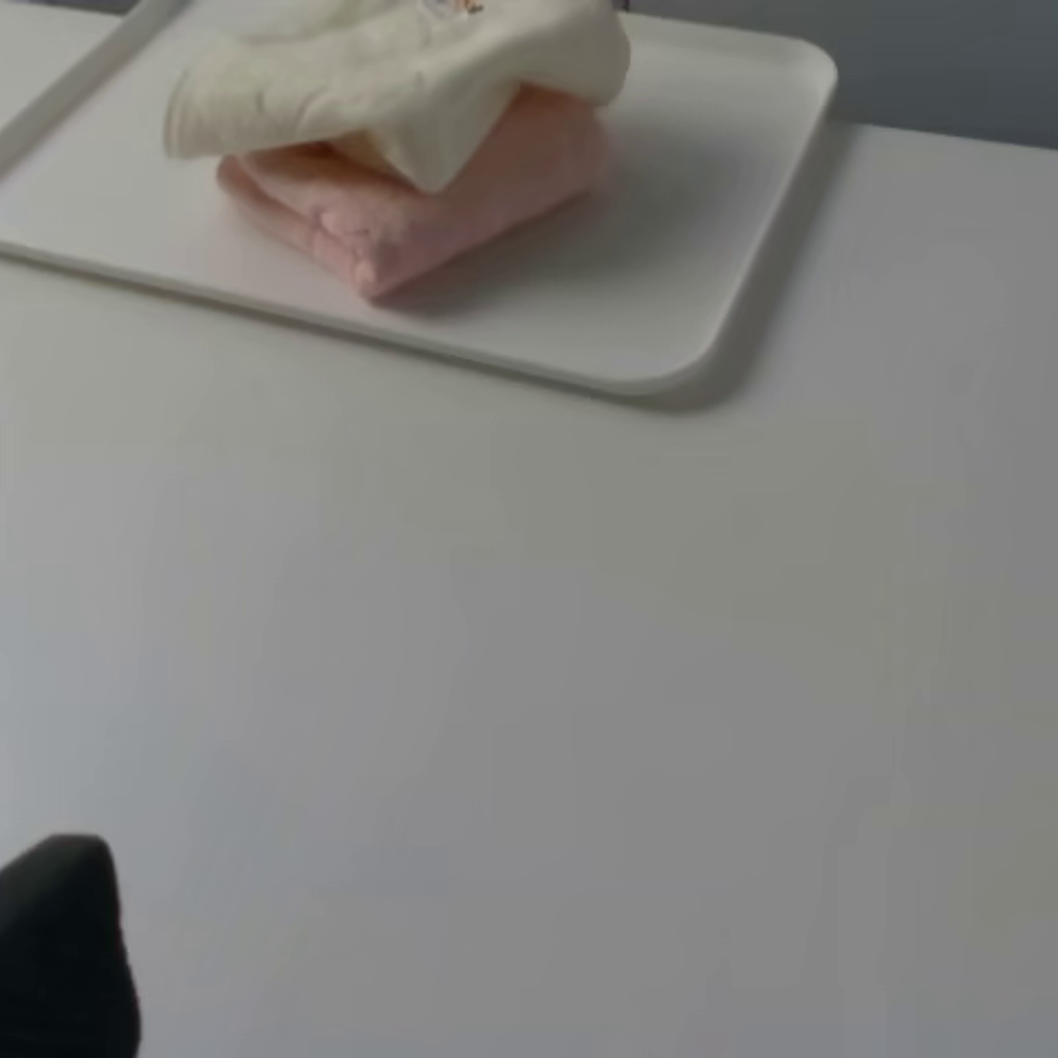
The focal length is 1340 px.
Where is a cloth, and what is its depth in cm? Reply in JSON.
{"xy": [406, 82], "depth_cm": 49.8}
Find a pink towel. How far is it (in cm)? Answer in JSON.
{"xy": [373, 230], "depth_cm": 53.3}
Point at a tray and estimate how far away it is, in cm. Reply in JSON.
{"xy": [613, 296], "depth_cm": 56.1}
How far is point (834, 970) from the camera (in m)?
0.382
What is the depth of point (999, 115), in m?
0.702
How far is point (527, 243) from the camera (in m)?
0.581
